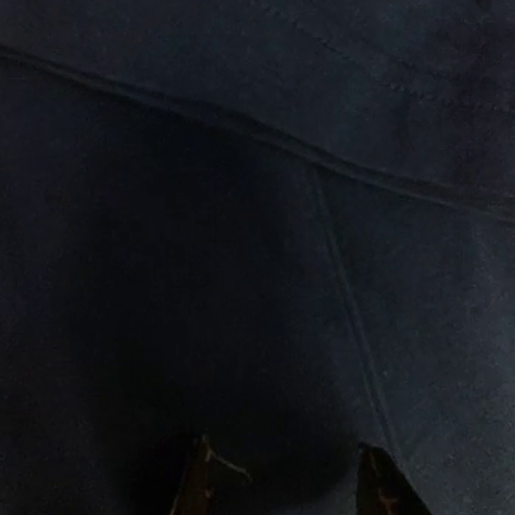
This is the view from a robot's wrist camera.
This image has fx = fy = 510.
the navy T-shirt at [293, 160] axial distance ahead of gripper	0.03 meters
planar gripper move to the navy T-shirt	0.00 meters to the right, 0.05 meters up
